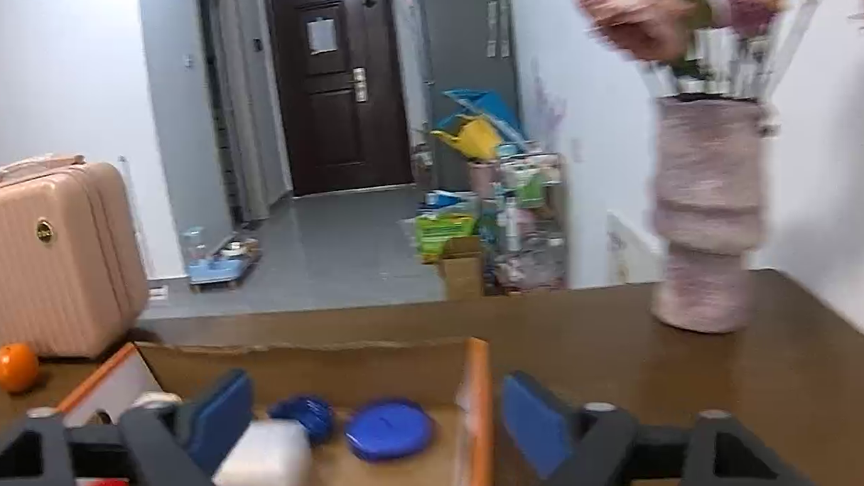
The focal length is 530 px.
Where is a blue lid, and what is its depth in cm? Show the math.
Position in the image: (388, 430)
Edge pixels: (347, 438), (432, 421)
Apparent span = sqrt((432 - 347)**2 + (438 - 421)**2) = 87 px
Actual span ~ 6.7 cm
Distance from the camera = focal length * actual span / apparent span = 530 * 6.7 / 87 = 40.8 cm
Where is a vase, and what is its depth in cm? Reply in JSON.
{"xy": [712, 173], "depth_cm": 41.2}
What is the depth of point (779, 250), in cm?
58.8
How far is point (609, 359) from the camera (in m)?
0.464
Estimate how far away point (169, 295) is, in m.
2.899
